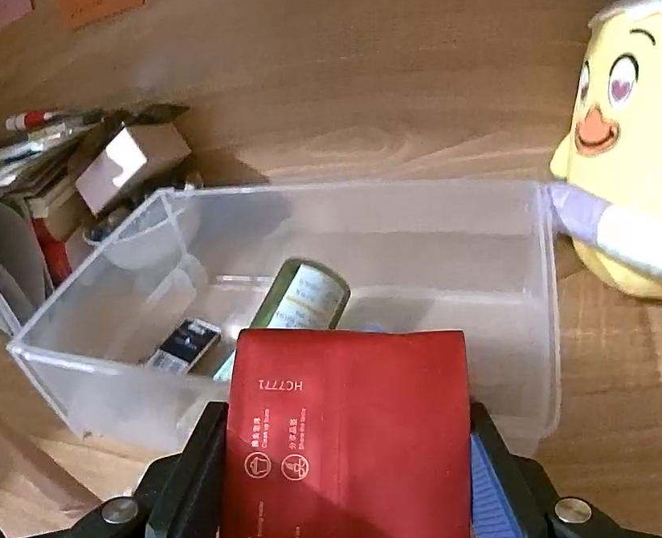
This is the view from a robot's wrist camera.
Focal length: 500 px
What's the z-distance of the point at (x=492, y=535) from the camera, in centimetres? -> 7.9 cm or so.
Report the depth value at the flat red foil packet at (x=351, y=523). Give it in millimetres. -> About 91 mm from the camera.
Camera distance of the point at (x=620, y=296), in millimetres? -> Around 271 mm.
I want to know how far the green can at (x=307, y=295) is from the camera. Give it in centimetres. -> Its depth is about 25.2 cm.
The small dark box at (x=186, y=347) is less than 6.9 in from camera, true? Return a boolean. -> False
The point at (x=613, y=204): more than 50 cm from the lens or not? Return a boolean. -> False
